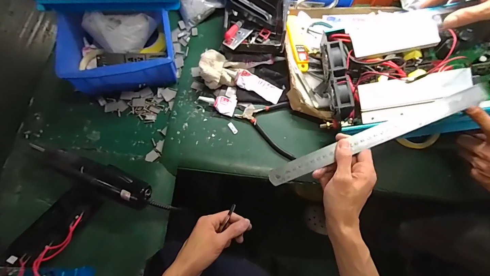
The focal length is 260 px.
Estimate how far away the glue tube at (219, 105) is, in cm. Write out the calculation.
Edges: (198, 97), (235, 108)
Real span across the view ~ 7.7 cm
Span in the image = sqrt((235 - 198)**2 + (108 - 97)**2) = 39 px
Depth = focal length * real span / span in the image = 260 * 7.7 / 39 = 51.3 cm
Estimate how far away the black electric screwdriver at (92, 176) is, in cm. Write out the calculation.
Edges: (30, 144), (148, 199)
Real span across the view ~ 22.9 cm
Span in the image = sqrt((148 - 30)**2 + (199 - 144)**2) = 130 px
Depth = focal length * real span / span in the image = 260 * 22.9 / 130 = 45.8 cm
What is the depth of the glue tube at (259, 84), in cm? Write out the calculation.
Edges: (236, 76), (280, 98)
Real span across the view ~ 10.2 cm
Span in the image = sqrt((280 - 236)**2 + (98 - 76)**2) = 49 px
Depth = focal length * real span / span in the image = 260 * 10.2 / 49 = 54.1 cm
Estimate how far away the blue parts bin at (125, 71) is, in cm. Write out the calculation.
Edges: (55, 52), (173, 52)
Real span across the view ~ 23.8 cm
Span in the image = 173 - 55 = 118 px
Depth = focal length * real span / span in the image = 260 * 23.8 / 118 = 52.4 cm
